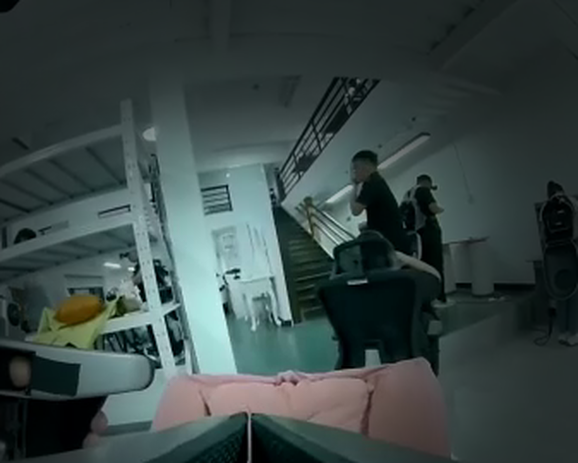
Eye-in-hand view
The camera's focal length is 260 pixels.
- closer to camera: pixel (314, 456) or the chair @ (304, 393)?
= pixel (314, 456)
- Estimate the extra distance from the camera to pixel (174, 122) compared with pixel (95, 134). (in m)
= 0.62
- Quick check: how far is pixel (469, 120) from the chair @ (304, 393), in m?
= 4.32
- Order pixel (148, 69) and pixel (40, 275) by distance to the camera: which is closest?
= pixel (40, 275)
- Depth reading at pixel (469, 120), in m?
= 3.36
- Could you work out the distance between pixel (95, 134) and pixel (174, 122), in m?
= 0.68
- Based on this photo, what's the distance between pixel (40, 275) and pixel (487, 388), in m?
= 3.37
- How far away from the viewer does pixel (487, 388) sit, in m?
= 1.48
